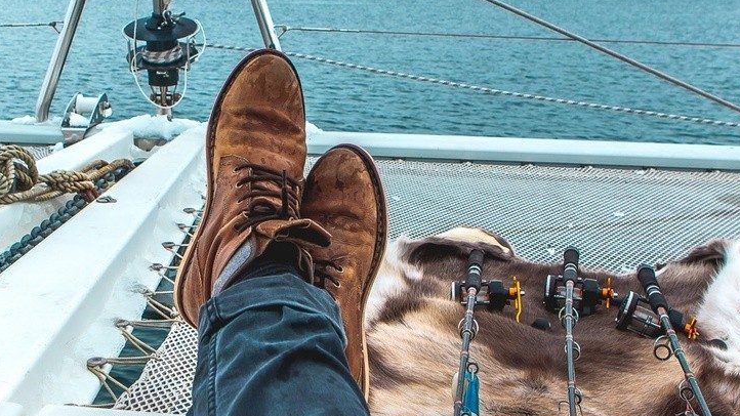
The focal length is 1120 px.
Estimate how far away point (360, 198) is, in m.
1.333
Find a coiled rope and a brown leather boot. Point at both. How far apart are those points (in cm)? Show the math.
Coiled rope: pixel (29, 178), depth ≈ 189.2 cm
Brown leather boot: pixel (248, 178), depth ≈ 132.0 cm
Gap in the image plane ≈ 35.4 cm
Depth gap = 189.2 - 132.0 = 57.2 cm
Total distance = √(gap in the image plane² + depth gap²) = √(35.4² + 57.2²) = 67.3 cm
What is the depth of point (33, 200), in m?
1.853
